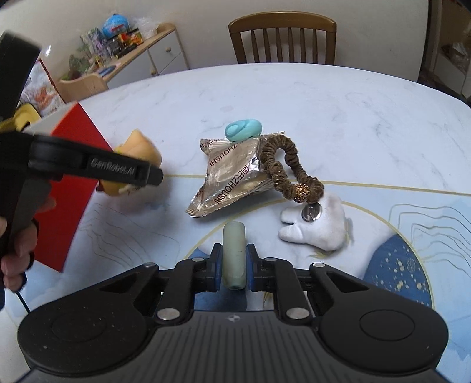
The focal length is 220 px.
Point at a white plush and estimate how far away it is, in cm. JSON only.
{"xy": [321, 224], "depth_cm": 15.9}
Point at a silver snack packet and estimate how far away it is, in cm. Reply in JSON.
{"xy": [232, 174], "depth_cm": 19.4}
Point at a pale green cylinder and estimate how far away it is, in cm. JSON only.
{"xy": [233, 255], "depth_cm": 12.6}
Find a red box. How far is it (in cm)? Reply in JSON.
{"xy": [74, 188], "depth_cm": 24.4}
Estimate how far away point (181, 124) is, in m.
0.32
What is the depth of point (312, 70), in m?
0.34
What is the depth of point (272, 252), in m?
0.18
